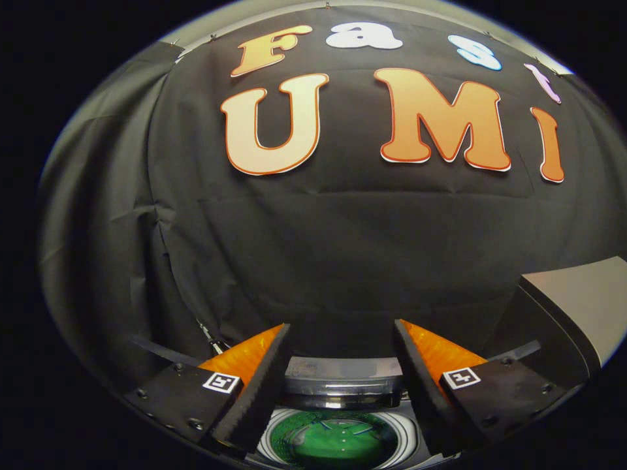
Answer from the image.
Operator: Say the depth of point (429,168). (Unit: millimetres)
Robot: Roughly 428 millimetres.
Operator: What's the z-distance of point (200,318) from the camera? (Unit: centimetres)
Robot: About 66.9 centimetres.
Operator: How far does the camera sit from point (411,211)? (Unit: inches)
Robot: The camera is 18.6 inches from point (411,211).
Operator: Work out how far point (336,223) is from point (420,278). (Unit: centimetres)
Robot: It comes to 28.3 centimetres.
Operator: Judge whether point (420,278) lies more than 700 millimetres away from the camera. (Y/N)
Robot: N
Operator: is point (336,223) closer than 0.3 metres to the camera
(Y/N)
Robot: N
